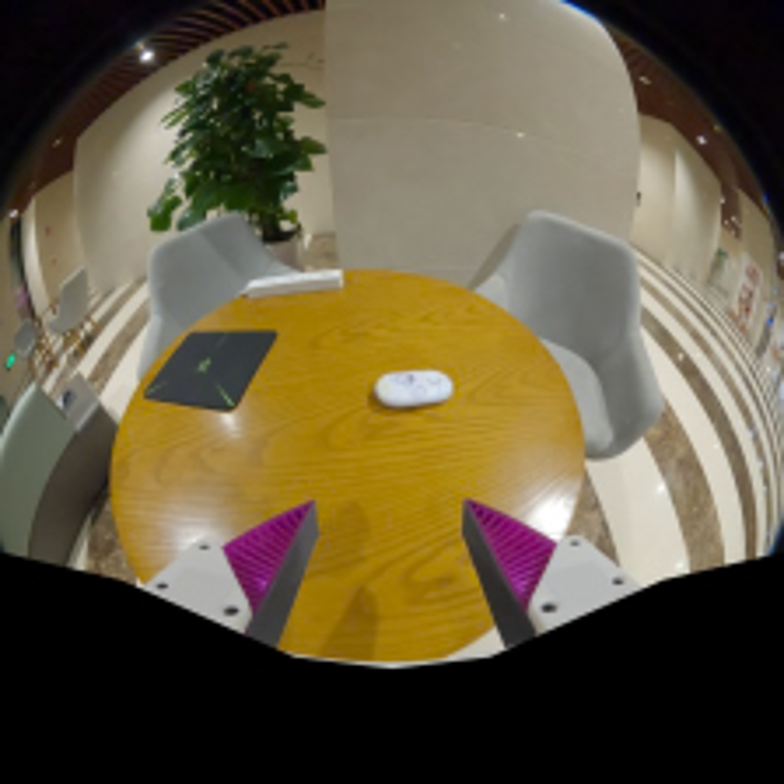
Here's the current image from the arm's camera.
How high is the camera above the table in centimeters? 32.7
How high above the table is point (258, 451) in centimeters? 0.0
